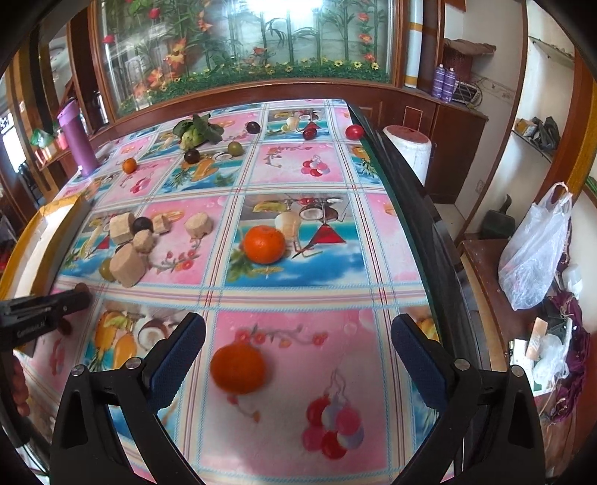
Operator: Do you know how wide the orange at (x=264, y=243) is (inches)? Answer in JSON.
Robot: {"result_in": 1.5}
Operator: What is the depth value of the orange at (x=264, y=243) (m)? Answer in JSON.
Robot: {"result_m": 0.184}
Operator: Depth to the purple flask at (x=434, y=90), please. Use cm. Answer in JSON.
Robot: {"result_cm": 86.8}
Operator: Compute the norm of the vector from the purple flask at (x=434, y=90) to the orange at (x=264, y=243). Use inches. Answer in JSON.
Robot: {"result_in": 53.6}
